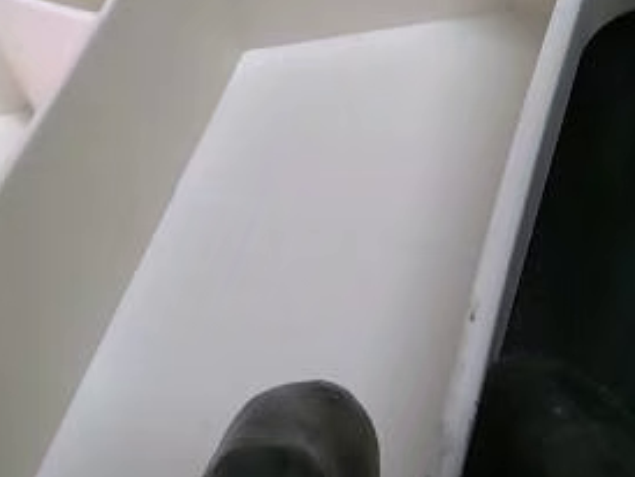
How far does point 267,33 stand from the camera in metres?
0.181

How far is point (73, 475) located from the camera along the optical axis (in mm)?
133

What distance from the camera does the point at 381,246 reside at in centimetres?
14.8

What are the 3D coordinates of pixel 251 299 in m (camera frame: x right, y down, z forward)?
(-0.010, 0.010, 0.150)

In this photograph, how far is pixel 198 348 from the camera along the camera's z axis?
146 mm

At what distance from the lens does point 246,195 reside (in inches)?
6.51

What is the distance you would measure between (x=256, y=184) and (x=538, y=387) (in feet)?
0.312

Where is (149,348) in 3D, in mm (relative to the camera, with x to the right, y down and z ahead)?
(-26, 17, 148)

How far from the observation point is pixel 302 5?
177mm

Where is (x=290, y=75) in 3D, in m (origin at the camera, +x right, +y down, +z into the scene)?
(-0.005, -0.030, 0.179)

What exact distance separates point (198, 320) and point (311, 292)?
0.062ft

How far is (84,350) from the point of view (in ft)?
0.480

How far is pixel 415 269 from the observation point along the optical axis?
0.142m

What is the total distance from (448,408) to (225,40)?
0.111 metres

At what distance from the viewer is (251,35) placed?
18.1 cm

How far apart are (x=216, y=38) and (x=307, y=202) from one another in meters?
0.038
